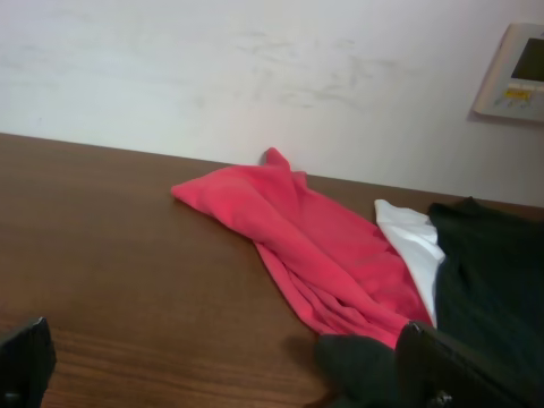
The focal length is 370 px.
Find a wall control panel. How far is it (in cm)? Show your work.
Pixel: (536, 69)
Edges: (531, 119), (542, 25)
Size in pixels = √((542 − 531)² + (119 − 25)²) = 95 px
Real size ≈ 13.3 cm
Distance from the camera = focal length × real size / size in pixels = 370 × 13.3 / 95 = 51.8 cm
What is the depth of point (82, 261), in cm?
37.8
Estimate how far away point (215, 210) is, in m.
0.47
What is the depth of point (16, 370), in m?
0.08
